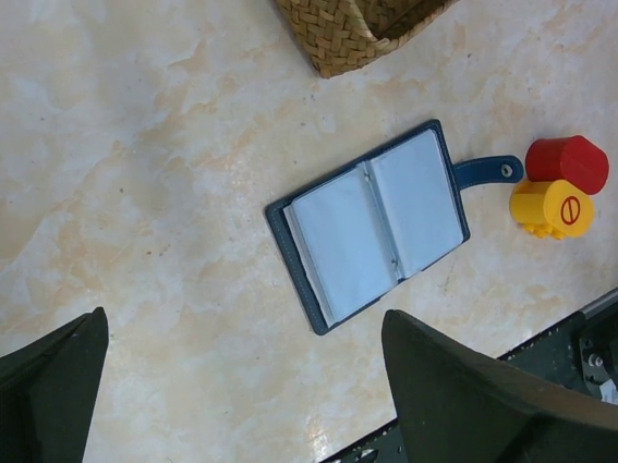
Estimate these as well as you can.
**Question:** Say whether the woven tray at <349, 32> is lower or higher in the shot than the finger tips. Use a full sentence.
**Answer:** The woven tray at <349, 32> is higher in the shot.

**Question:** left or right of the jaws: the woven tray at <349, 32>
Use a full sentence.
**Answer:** The lateral correction needed for the woven tray at <349, 32> is to the right.

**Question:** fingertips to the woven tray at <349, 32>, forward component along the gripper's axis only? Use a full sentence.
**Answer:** Ignoring sideways offset, the woven tray at <349, 32> is ahead of the fingertips along the gripper's pointing direction by 0.189 m.

